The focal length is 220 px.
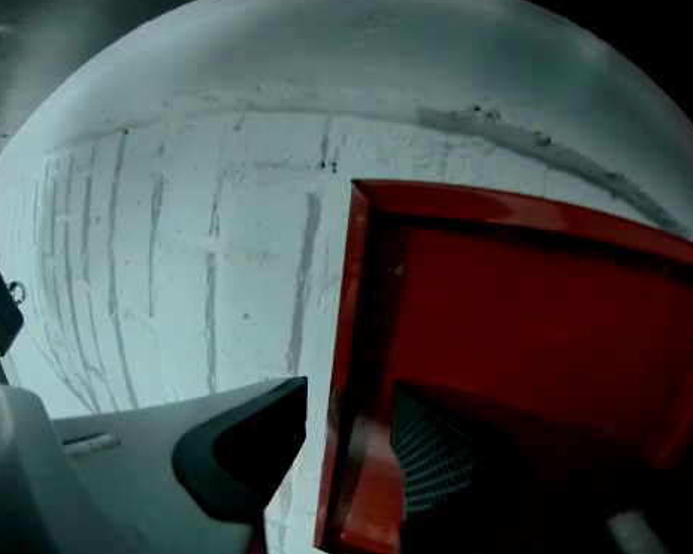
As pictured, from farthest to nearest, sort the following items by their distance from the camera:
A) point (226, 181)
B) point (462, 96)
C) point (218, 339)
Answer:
point (218, 339)
point (226, 181)
point (462, 96)

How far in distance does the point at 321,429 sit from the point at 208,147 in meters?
0.196

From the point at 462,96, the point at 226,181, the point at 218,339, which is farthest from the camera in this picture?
the point at 218,339

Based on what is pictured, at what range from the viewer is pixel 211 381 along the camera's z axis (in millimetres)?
148

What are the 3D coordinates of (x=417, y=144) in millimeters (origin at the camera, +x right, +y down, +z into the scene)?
(34, -64, 96)

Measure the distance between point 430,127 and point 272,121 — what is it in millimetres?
82

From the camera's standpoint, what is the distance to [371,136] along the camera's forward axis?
0.099 m

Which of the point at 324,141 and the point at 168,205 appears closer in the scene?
the point at 324,141

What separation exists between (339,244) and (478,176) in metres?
0.077

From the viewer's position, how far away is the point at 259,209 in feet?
0.382

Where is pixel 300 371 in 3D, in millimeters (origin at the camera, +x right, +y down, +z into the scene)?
(-28, 57, 131)

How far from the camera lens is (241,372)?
14.0 centimetres

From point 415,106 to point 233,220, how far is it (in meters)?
0.113

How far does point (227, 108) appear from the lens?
0.105m

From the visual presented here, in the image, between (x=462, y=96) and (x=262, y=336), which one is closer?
(x=462, y=96)

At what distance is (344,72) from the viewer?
3.35 inches

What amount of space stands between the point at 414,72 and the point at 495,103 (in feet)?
0.134

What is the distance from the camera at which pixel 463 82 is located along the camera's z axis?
0.252 feet

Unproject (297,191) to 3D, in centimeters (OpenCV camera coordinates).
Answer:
(-2.5, -4.4, 11.1)

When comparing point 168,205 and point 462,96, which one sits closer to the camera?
point 462,96

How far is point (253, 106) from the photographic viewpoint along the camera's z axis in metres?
0.102

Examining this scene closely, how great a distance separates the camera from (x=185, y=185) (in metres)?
0.122

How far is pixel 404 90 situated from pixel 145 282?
214mm
